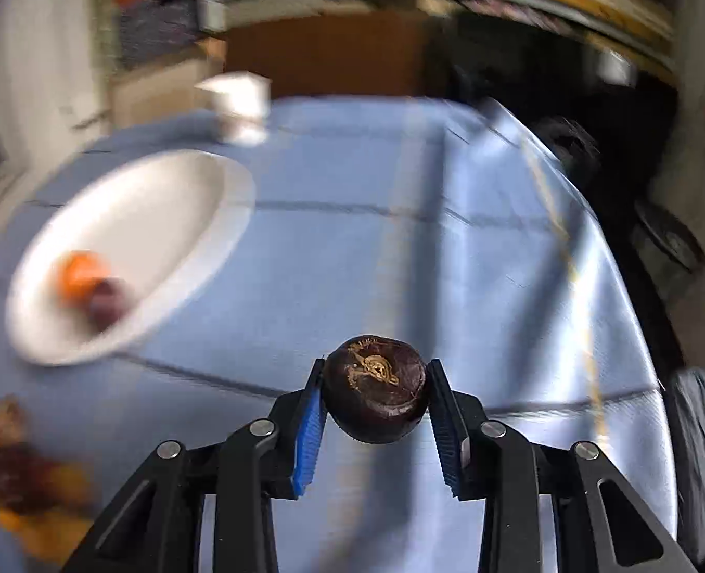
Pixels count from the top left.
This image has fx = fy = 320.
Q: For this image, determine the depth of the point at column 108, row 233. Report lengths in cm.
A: The camera is 25.8 cm from the point at column 108, row 233.
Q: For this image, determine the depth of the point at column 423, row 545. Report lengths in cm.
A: The camera is 10.0 cm from the point at column 423, row 545.
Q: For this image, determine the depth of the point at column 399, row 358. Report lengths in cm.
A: The camera is 11.1 cm from the point at column 399, row 358.
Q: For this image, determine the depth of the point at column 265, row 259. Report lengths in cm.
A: The camera is 22.8 cm from the point at column 265, row 259.
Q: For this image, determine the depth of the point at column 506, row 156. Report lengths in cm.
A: The camera is 31.1 cm from the point at column 506, row 156.
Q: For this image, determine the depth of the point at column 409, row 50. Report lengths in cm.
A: The camera is 86.8 cm from the point at column 409, row 50.
